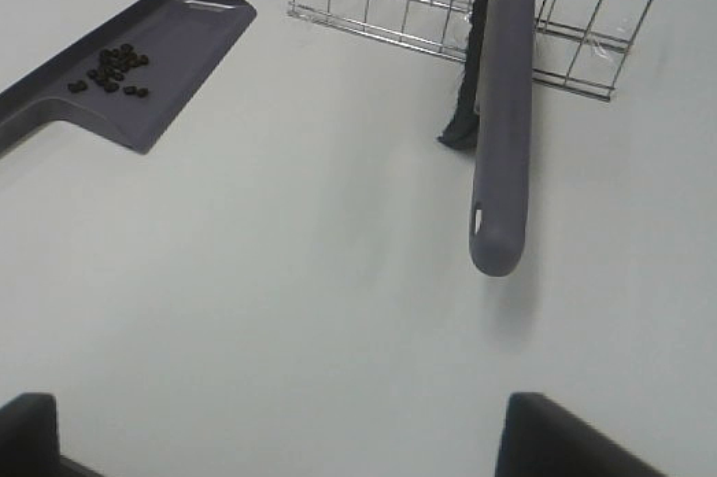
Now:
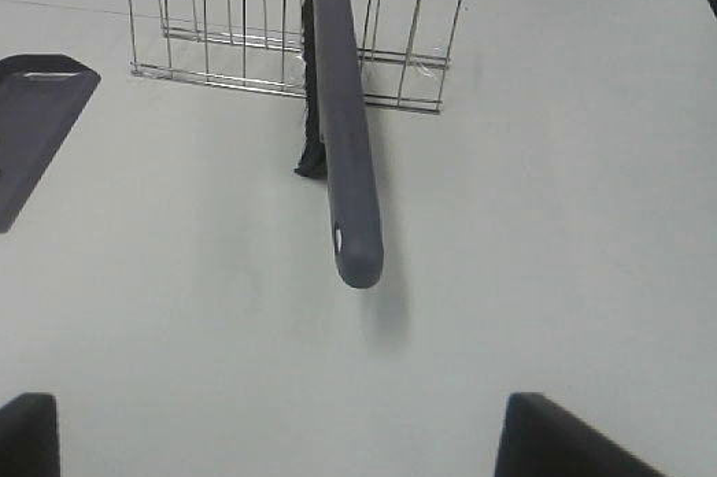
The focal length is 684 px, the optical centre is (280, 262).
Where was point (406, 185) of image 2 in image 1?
[557, 173]
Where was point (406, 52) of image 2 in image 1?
[586, 29]
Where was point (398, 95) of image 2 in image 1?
[567, 74]
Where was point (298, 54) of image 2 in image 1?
[464, 14]
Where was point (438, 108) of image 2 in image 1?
[609, 95]
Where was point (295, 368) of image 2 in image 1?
[404, 341]
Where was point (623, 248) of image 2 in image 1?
out of view
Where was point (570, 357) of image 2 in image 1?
[710, 391]
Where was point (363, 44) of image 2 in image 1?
[540, 14]
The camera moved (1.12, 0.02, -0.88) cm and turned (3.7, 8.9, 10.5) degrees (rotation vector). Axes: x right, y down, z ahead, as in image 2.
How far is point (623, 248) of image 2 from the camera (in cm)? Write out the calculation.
In image 1: out of view, so can't triangulate
Depth ≈ 50.7 cm
